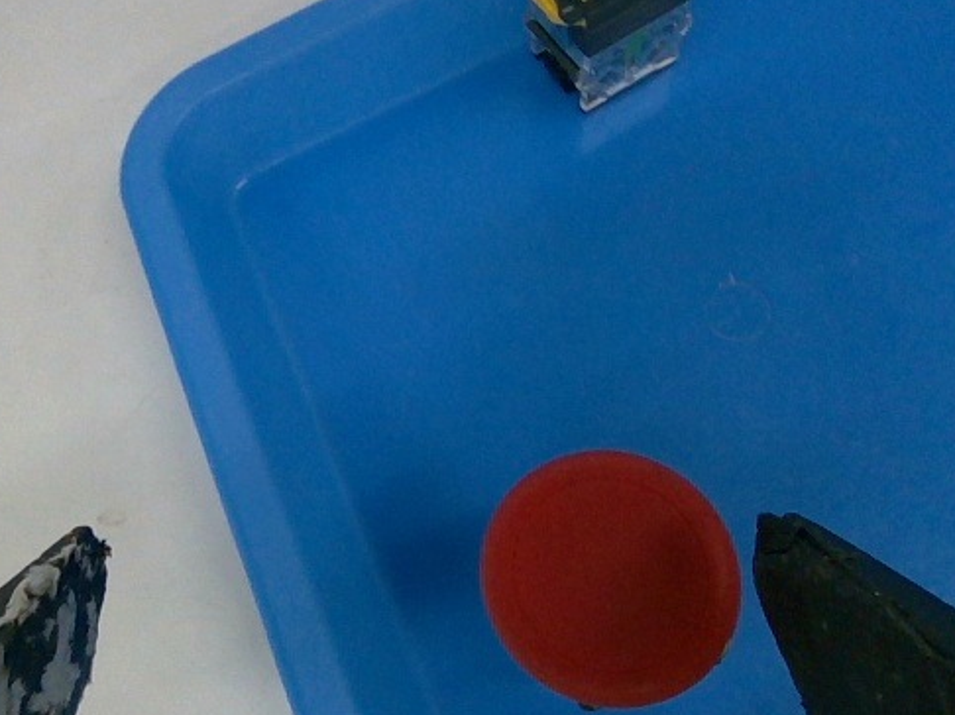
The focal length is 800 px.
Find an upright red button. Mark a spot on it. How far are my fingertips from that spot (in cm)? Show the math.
Where the fingertips would meet: pixel (440, 548), depth ≈ 10.0 cm
Upright red button: pixel (612, 578), depth ≈ 11.4 cm
Ahead = object depth - fingertip depth = 11.4 - 10.0 = 1.4 cm
Right of the fingertips ≈ 2.6 cm
Down from the fingertips ≈ 0.8 cm
Straight-line distance = √(ahead² + right² + down²) = √(1.4² + 2.6² + 0.8²) = 3.1 cm
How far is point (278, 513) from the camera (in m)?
0.18
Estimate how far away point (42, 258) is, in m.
0.26
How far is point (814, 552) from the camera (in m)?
0.09
